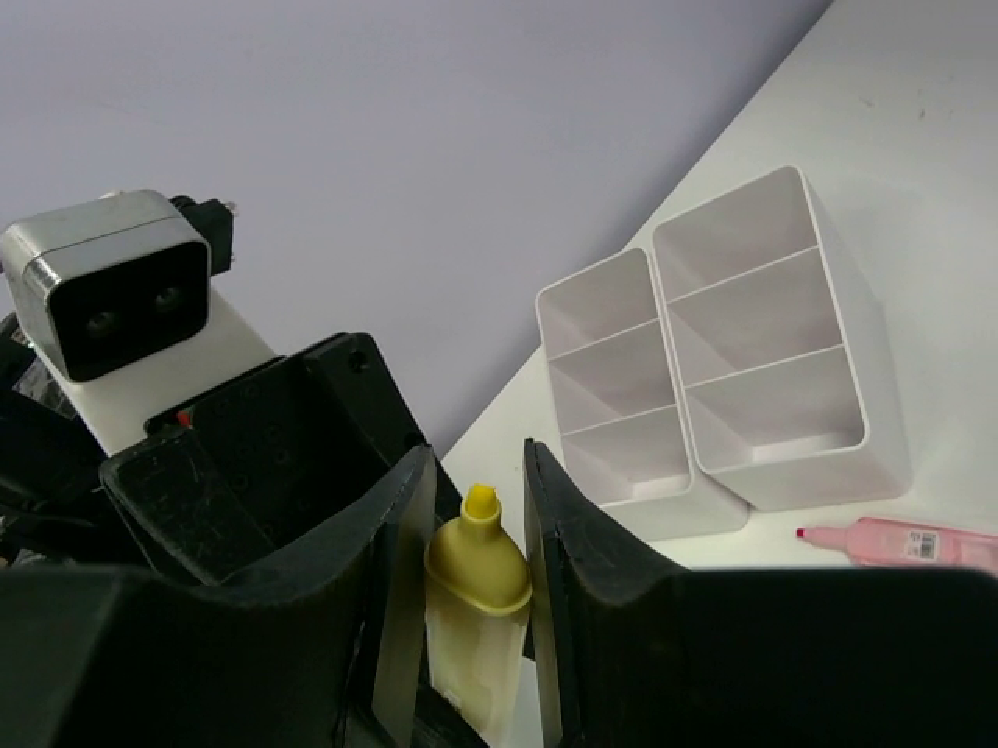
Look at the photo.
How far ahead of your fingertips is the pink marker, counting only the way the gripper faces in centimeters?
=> 6.1cm
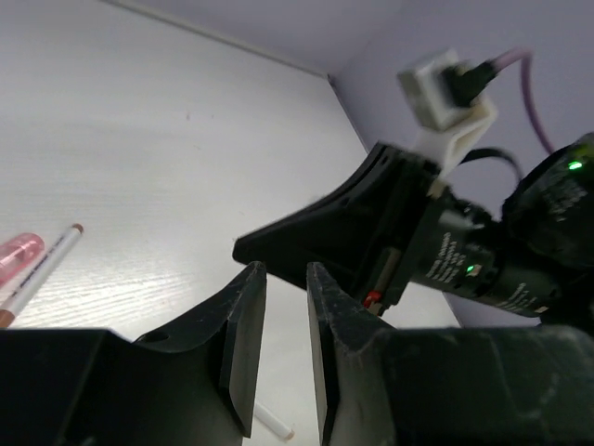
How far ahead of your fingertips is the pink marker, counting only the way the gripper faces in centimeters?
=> 8.6cm
